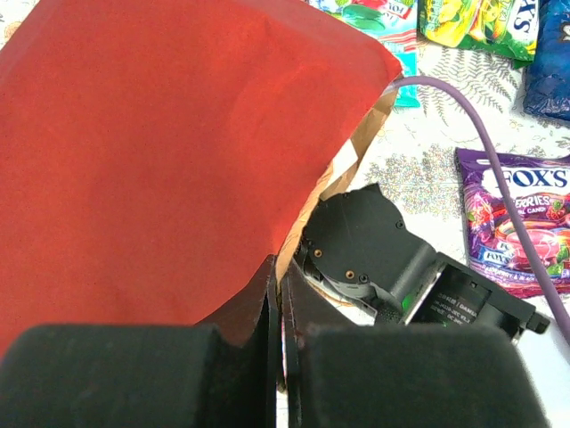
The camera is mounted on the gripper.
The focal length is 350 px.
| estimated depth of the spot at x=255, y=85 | 7 in |
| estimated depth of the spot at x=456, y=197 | 15 in |
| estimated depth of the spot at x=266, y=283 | 4 in |
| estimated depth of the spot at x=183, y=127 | 7 in |
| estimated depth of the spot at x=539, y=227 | 15 in |
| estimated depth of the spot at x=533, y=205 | 15 in |
